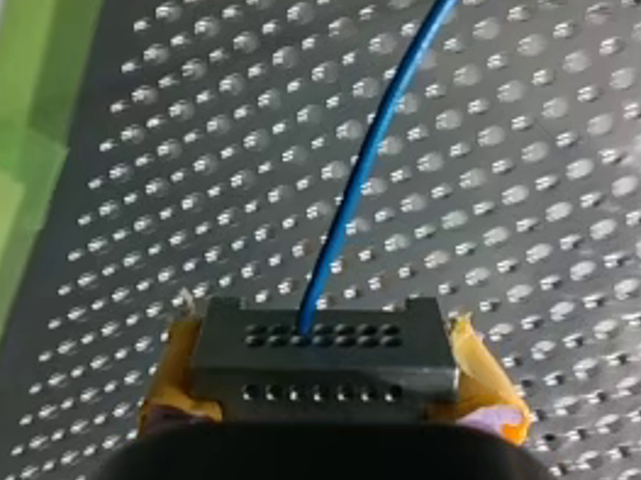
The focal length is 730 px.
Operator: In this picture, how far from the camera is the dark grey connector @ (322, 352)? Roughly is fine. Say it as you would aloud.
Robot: one hundred twenty-two millimetres
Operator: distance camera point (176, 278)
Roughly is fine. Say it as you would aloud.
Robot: three hundred sixty-eight millimetres
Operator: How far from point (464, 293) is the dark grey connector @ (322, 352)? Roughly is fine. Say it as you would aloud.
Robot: two hundred twenty-six millimetres
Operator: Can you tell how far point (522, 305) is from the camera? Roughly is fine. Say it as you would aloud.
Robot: three hundred thirty-four millimetres
